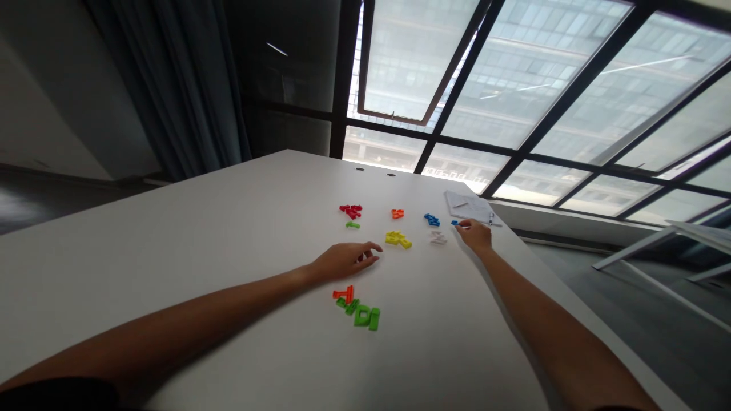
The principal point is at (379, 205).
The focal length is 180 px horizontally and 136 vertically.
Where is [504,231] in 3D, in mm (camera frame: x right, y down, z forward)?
(485, 137, 696)

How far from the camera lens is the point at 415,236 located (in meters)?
0.557

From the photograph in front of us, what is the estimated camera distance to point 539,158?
1.634 meters

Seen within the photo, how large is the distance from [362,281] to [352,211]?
29.9 centimetres

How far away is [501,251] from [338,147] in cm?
159.8

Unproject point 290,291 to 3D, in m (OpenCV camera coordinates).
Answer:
(-0.154, 0.198, 0.308)

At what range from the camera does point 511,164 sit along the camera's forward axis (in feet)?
5.484

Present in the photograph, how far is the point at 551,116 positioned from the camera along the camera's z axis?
1411mm

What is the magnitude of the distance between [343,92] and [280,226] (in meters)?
1.504

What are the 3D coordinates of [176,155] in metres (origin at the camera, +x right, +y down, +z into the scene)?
(-1.813, -0.590, 1.587)

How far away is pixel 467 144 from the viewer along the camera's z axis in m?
1.534

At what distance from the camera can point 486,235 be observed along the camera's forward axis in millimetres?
501

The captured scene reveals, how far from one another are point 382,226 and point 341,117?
144.4 centimetres

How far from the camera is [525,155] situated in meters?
1.628

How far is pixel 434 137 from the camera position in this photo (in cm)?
148.1

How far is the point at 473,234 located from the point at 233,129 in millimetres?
1978

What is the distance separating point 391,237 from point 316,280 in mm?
242

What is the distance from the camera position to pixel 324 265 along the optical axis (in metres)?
0.348
